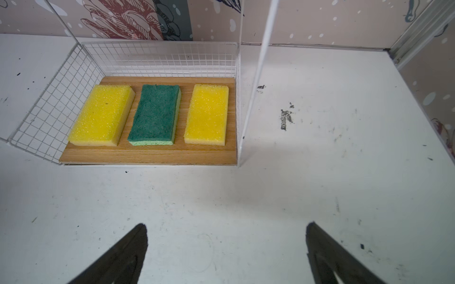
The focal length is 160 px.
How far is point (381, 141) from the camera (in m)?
0.30
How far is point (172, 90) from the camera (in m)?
0.31
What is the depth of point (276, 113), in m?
0.33
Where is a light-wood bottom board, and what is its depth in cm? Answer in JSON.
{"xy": [180, 153], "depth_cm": 26.9}
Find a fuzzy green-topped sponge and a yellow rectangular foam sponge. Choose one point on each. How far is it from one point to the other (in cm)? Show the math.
Fuzzy green-topped sponge: at (157, 113), depth ~ 28.3 cm
Yellow rectangular foam sponge: at (98, 125), depth ~ 27.1 cm
Offset in the image plane ~ 9.7 cm
Depth offset = 28.3 - 27.1 = 1.2 cm
Distance = sqrt(offset in the image plane**2 + depth offset**2) = sqrt(9.7**2 + 1.2**2) = 9.8 cm
